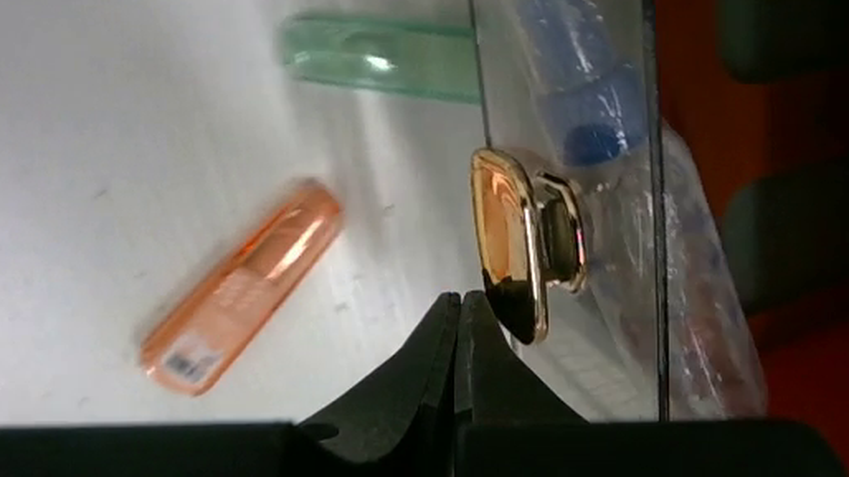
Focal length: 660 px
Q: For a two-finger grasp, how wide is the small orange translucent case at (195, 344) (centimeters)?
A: Around 2.4 cm, I'd say.
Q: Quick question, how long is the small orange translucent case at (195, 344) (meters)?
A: It's about 0.089 m long.
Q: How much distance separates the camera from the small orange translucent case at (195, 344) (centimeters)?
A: The camera is 22.7 cm from the small orange translucent case at (195, 344).
